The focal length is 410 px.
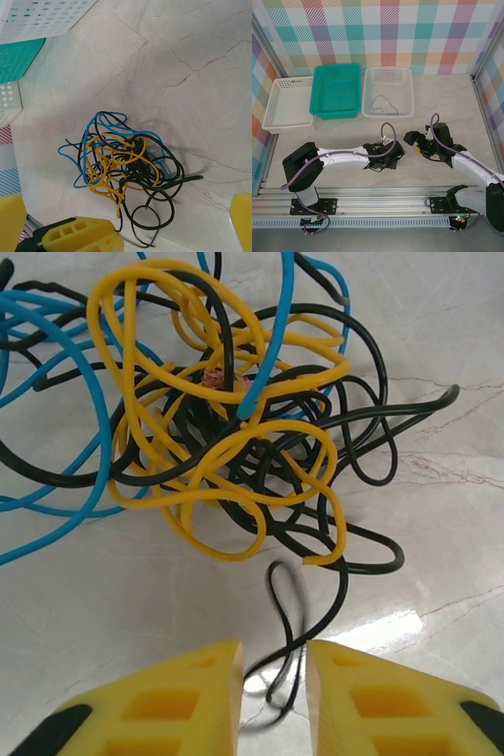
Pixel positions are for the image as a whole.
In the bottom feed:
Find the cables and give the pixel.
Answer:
(225, 431)

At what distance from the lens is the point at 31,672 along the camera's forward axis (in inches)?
4.85

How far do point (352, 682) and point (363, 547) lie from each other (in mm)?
72

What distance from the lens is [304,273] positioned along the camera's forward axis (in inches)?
5.26

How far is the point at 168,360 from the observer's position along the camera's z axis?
0.128 metres

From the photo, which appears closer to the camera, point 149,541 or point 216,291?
point 216,291

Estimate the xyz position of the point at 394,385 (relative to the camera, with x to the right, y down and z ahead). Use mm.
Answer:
(49, -41, 139)

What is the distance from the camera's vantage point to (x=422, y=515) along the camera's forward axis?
140 millimetres

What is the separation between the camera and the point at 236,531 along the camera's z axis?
0.431 feet

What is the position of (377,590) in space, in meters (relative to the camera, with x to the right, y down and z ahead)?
(0.043, 0.029, 0.138)

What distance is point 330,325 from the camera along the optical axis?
135 mm

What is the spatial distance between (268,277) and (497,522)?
11.6 cm

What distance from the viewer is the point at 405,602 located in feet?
0.458

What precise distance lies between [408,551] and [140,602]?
0.089 metres

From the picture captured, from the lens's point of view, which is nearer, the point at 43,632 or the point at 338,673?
the point at 338,673

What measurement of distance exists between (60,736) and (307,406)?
0.304 ft

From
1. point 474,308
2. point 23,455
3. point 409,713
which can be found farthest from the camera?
point 474,308

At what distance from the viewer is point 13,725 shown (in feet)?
0.402
